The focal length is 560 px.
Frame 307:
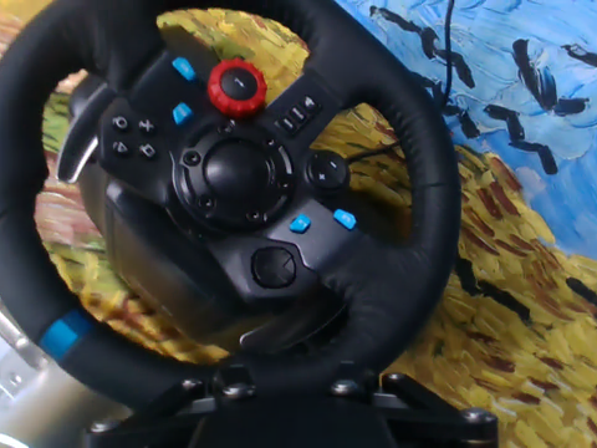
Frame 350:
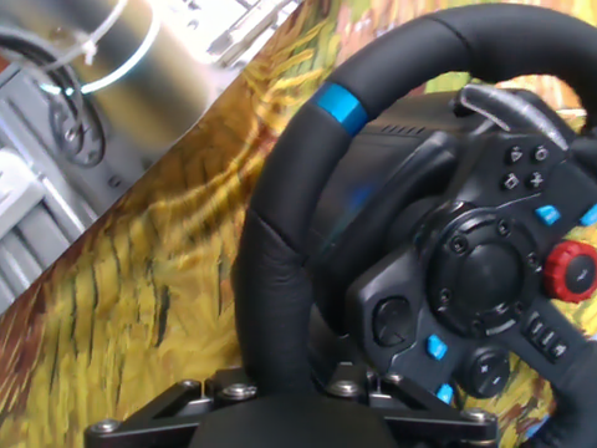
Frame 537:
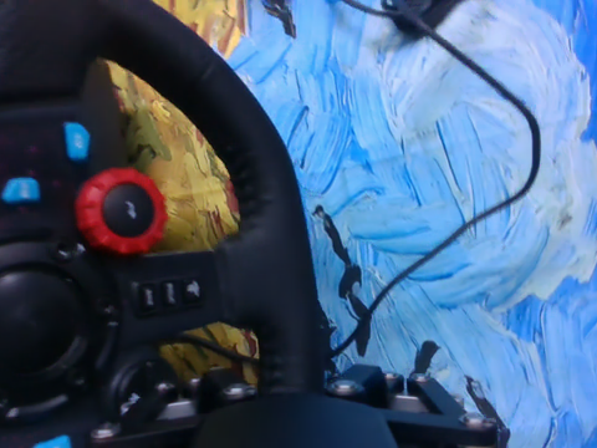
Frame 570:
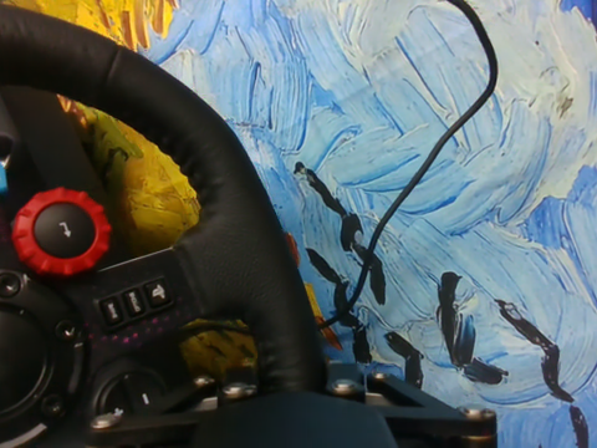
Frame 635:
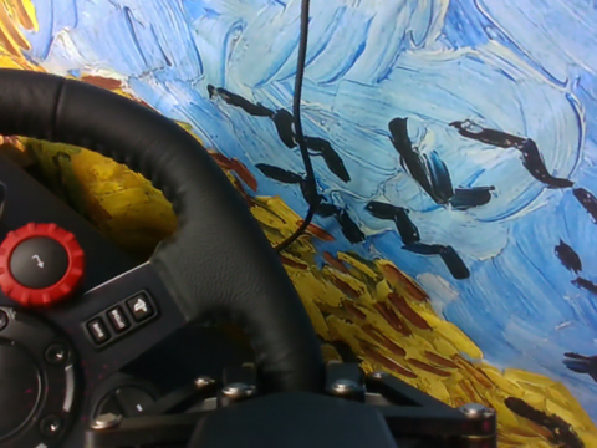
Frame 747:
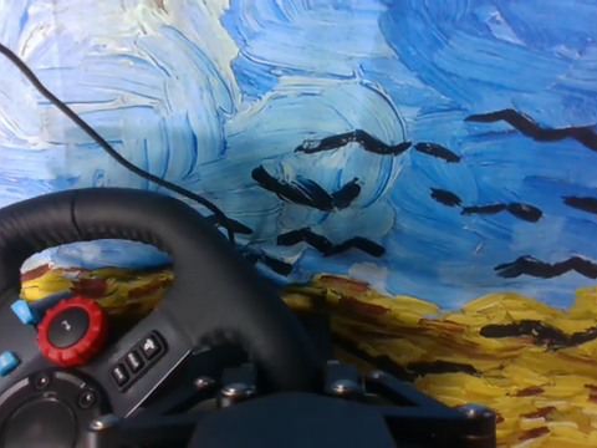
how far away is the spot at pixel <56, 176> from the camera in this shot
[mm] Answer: 373 mm.
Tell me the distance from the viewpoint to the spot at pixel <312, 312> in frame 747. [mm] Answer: 399 mm.
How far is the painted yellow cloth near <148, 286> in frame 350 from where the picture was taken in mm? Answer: 497 mm.
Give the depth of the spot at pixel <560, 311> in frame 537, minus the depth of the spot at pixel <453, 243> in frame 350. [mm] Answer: 84 mm.
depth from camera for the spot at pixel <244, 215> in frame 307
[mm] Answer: 315 mm.
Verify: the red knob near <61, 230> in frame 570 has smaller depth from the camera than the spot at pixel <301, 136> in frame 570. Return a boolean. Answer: True
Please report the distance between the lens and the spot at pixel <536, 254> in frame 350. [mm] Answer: 286 mm.
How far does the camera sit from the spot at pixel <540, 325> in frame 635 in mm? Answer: 336 mm.
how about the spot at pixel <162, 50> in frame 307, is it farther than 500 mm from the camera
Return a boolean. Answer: False
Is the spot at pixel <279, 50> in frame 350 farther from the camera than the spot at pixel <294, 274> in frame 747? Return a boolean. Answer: True
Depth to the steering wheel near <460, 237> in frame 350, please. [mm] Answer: 268 mm.
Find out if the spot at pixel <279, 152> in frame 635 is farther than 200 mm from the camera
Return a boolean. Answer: True
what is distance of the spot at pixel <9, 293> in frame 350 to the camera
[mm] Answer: 548 mm.
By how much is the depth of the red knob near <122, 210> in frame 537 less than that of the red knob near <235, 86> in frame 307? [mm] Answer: 101 mm.
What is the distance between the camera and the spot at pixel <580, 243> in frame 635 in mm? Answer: 316 mm.
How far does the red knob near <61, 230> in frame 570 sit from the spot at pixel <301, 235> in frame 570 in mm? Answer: 155 mm.
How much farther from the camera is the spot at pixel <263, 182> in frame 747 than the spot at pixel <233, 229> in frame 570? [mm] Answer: 109 mm.
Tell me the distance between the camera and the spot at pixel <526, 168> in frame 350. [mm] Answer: 279 mm.
